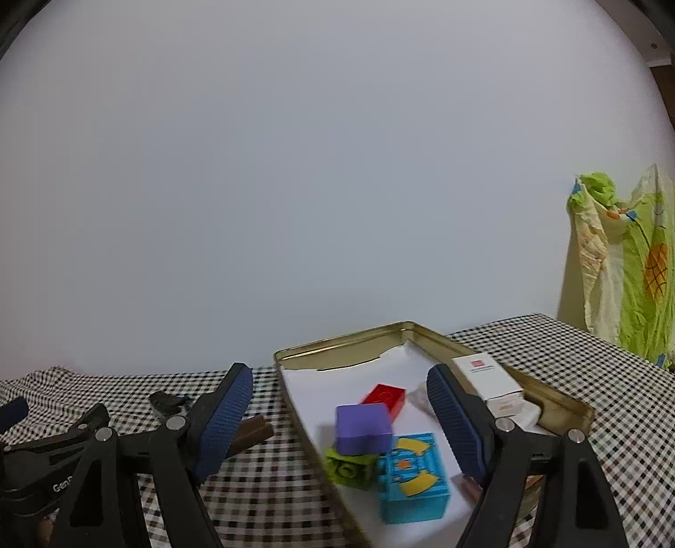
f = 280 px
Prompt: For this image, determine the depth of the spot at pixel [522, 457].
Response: 4.8 cm

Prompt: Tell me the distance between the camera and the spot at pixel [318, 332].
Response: 38.6 cm

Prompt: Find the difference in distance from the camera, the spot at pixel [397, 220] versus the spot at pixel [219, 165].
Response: 5.0 cm

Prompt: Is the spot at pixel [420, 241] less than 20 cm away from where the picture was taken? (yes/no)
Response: no

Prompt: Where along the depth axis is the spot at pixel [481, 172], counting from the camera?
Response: 38.4 cm

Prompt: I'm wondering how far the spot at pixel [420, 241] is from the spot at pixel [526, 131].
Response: 33.2 cm

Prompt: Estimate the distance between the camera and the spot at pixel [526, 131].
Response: 38.5 cm

